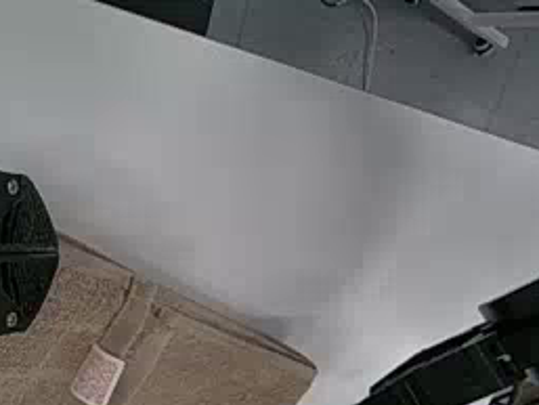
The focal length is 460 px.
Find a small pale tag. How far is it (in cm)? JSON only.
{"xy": [97, 378], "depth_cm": 25.5}
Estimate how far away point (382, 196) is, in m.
0.381
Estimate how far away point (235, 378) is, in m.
0.339
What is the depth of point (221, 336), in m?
0.318
